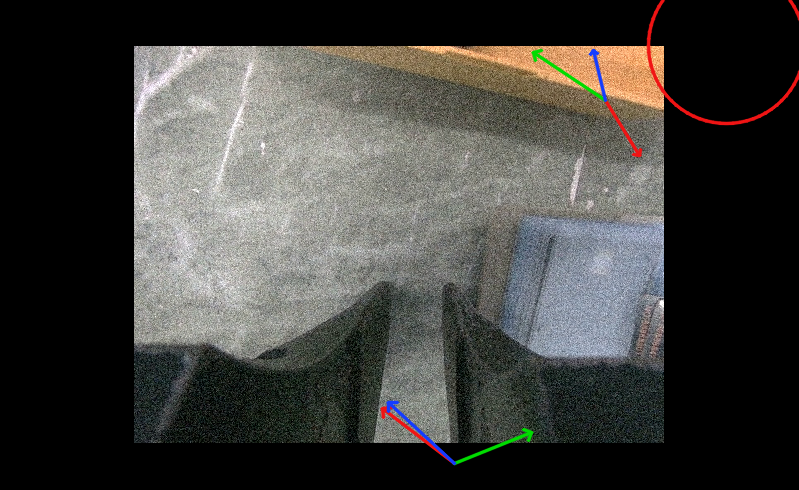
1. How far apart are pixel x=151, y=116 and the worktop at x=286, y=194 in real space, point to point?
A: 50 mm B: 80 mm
A
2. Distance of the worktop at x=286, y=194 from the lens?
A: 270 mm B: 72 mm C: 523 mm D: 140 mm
D
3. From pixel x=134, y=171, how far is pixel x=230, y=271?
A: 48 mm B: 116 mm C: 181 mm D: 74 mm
A
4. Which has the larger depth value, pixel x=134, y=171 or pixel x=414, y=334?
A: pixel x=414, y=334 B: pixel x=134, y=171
A
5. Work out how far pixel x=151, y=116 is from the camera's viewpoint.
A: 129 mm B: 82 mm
A
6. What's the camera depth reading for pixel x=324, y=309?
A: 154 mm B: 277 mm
A
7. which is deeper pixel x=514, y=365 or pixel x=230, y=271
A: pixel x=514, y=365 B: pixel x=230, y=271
B
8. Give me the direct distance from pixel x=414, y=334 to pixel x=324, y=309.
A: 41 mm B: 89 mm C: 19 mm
A
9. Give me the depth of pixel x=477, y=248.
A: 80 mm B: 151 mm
B
